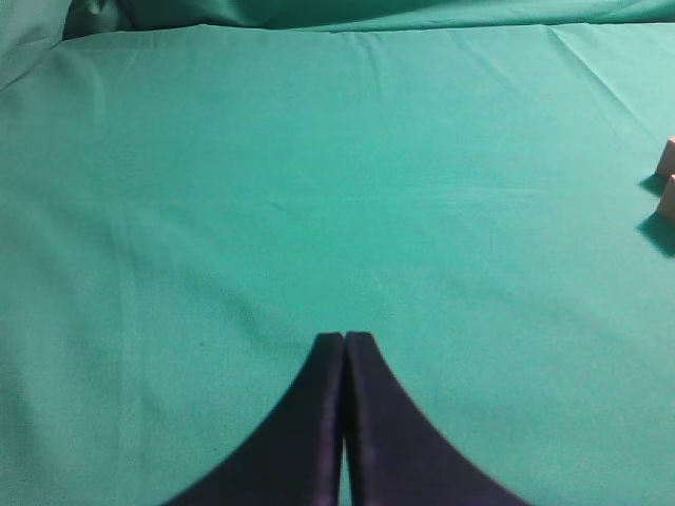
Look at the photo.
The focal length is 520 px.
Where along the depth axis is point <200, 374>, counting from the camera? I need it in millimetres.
277
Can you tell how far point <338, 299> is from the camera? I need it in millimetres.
312
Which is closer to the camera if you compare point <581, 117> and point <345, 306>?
point <345, 306>
